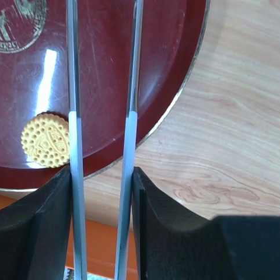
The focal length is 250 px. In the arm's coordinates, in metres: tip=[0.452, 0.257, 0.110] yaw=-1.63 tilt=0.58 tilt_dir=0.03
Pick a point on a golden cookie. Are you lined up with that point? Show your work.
Golden cookie: pixel (45, 140)
Where the gripper would land: (111, 135)
Offset right in the image ≈ -0.057 m
Offset up in the image ≈ -0.001 m
Image right, in the arm's axes = (cos(yaw), sin(yaw)) = (cos(-1.63), sin(-1.63)) = (-0.059, -0.998)
Image up, in the arm's axes = (-sin(yaw), cos(yaw)) = (0.998, -0.059)
Move = offset right * image right + offset up * image up = -0.057 * (-0.059, -0.998) + (-0.001) * (0.998, -0.059) = (0.002, 0.057) m
New position = tip + move = (0.452, 0.257) + (0.002, 0.057) = (0.454, 0.314) m
Distance to move = sqrt(0.002^2 + 0.057^2) = 0.057 m
Lined up (within 0.02 m)? 0.057 >= 0.02, so no
